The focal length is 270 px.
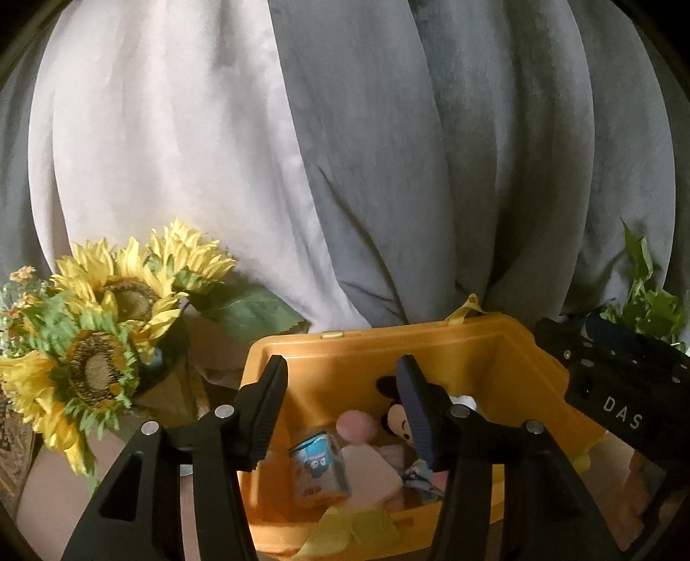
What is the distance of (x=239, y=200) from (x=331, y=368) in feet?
0.612

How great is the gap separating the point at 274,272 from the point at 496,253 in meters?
0.266

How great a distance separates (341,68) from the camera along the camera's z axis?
17.5cm

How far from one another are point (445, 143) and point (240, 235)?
0.717ft

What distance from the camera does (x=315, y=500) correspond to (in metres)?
0.186

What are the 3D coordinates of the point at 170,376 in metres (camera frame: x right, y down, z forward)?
(-0.140, 0.068, 0.176)

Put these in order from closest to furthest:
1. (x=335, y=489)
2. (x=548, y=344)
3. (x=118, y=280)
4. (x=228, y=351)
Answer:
(x=548, y=344)
(x=118, y=280)
(x=335, y=489)
(x=228, y=351)

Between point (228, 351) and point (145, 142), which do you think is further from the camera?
point (228, 351)

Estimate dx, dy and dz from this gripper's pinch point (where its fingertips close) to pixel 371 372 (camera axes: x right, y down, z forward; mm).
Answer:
(31, 47, 134)

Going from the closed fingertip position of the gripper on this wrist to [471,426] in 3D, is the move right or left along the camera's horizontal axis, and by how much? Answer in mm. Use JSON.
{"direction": "right", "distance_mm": 41}

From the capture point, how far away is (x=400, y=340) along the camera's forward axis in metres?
0.257

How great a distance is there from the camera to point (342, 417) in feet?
0.858

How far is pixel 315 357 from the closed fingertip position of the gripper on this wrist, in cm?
12.5

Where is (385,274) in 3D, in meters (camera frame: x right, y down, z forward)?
(0.054, -0.022, 0.323)

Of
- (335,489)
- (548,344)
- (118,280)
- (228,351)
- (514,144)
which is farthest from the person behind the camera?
(228,351)

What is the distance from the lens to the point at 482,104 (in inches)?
6.99

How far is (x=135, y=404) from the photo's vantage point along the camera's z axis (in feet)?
0.474

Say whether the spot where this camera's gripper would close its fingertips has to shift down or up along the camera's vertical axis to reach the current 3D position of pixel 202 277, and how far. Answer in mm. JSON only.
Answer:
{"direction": "up", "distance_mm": 47}

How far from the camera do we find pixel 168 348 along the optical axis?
185 mm

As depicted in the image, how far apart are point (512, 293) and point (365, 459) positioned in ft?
0.801

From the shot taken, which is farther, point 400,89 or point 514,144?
point 514,144

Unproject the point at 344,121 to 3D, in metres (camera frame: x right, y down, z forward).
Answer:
(0.002, -0.156, 0.205)

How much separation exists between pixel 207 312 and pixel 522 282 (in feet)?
1.113

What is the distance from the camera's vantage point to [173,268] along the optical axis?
173 mm

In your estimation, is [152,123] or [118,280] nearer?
[118,280]

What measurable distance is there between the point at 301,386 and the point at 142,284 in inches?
7.21

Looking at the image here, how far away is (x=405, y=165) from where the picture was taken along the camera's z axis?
205 mm
